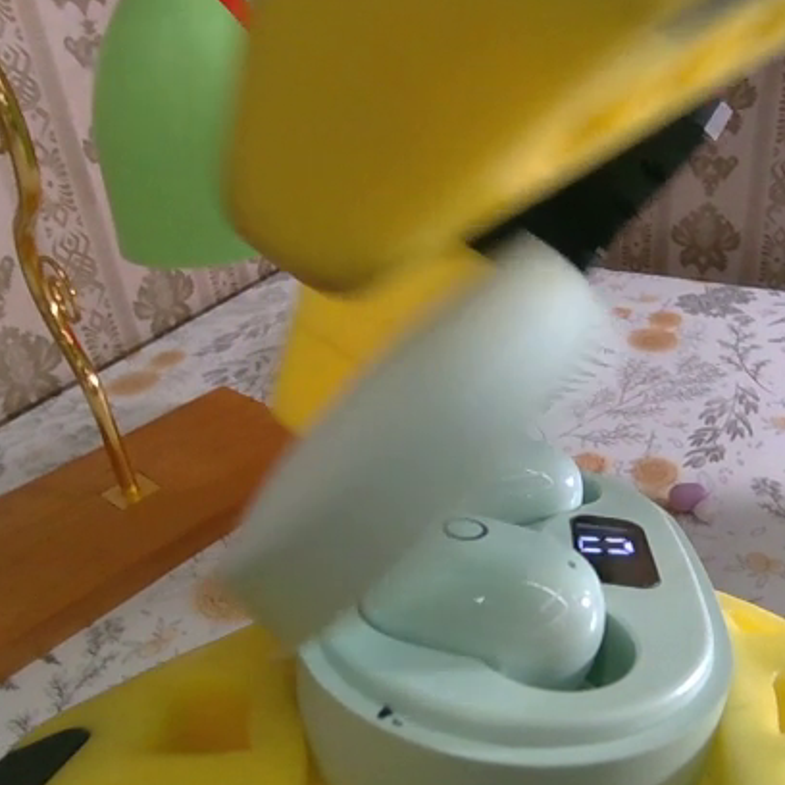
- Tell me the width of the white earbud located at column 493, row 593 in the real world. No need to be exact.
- Maybe 18 millimeters.
